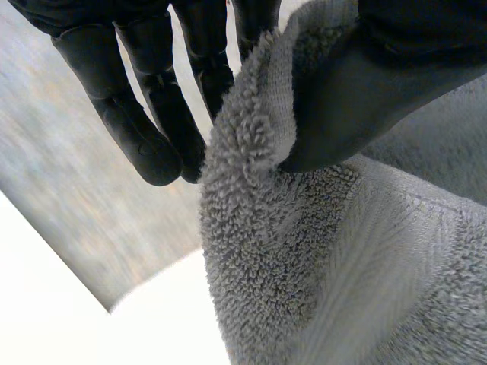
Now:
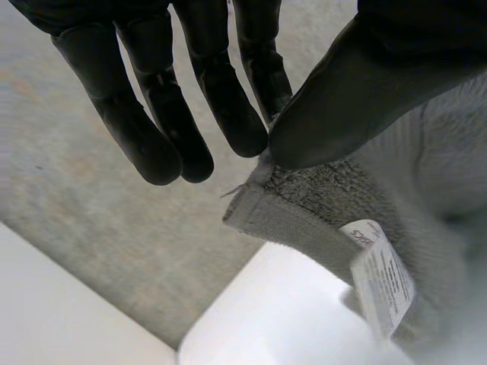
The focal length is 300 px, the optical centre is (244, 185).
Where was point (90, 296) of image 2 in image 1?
[28, 231]
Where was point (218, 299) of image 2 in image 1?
[167, 271]
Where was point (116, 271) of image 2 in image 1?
[65, 212]
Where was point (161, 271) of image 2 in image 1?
[114, 226]
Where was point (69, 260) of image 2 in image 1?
[14, 186]
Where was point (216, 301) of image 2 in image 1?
[164, 273]
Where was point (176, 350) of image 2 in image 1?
[108, 310]
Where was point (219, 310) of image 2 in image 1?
[164, 284]
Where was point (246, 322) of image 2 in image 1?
[185, 309]
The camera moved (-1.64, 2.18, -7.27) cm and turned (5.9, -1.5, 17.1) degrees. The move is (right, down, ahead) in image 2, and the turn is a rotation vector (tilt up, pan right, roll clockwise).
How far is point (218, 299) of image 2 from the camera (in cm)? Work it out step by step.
Same point in image 1: (167, 271)
Lens distortion: small
Without the rotation = (167, 271) rotated by (-5.9, 1.5, -17.1) degrees = (207, 323)
Parallax in y = 323 − 299 = 24 px
Pixels from centre = 323 − 185 = 138 px
Depth = (focal length × move down − pixels from centre × move ahead) ÷ parallax = (300 × 2.18 − 138 × (-7.27)) ÷ 24 = (654 − (-1003.26)) ÷ 24 = 1657.26 ÷ 24 = 69.1 cm
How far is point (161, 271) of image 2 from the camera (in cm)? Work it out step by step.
Same point in image 1: (114, 226)
Lens distortion: small
Without the rotation = (114, 226) rotated by (-5.9, 1.5, -17.1) degrees = (142, 293)
Parallax in y = 293 − 271 = 22 px
Pixels from centre = 293 − 185 = 108 px
Depth = (focal length × move down − pixels from centre × move ahead) ÷ parallax = (300 × 2.18 − 108 × (-7.27)) ÷ 22 = (654 − (-785.16)) ÷ 22 = 1439.16 ÷ 22 = 65.4 cm
